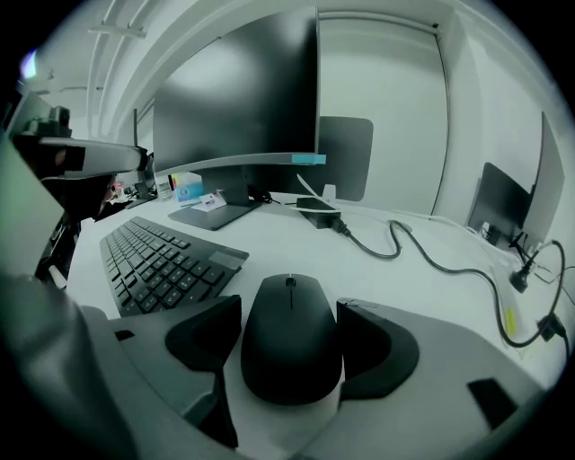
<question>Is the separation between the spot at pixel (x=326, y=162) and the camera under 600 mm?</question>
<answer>Yes.</answer>
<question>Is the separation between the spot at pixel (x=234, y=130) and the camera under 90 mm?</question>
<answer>No.</answer>
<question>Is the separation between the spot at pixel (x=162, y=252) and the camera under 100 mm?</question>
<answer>No.</answer>
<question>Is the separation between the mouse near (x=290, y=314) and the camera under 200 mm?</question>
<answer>Yes.</answer>
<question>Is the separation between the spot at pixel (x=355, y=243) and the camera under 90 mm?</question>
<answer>No.</answer>
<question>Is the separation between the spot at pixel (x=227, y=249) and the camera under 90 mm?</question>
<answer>No.</answer>
